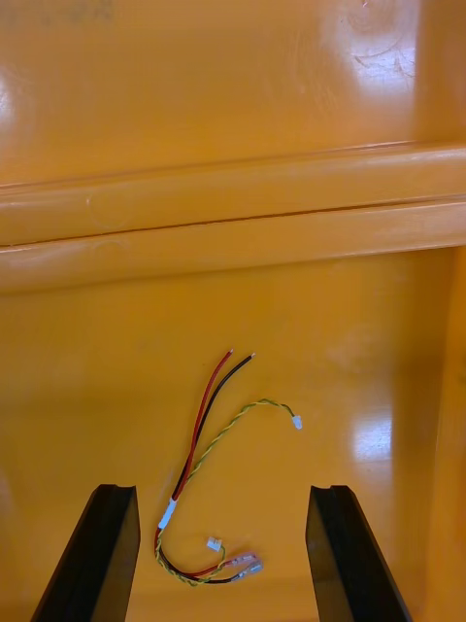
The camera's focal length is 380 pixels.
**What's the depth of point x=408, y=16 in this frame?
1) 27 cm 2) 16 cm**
2

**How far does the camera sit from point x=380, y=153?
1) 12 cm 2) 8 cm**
1

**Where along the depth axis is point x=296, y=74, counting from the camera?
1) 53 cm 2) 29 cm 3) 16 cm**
3

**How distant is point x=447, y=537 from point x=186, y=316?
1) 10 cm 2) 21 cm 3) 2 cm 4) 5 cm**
2

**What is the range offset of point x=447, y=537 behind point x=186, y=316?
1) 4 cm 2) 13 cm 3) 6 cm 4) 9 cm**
1

